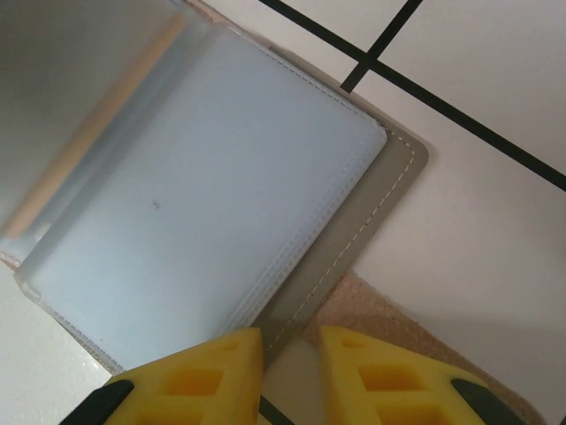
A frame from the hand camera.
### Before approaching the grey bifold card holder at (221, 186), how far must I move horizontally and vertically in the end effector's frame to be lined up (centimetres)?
Move 1.9 cm left and 3.6 cm up.

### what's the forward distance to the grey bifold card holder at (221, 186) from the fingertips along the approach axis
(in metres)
It's 0.024 m.

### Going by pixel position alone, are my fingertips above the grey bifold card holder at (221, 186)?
No.

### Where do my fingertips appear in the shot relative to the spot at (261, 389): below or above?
In the shot, the fingertips are above the spot at (261, 389).

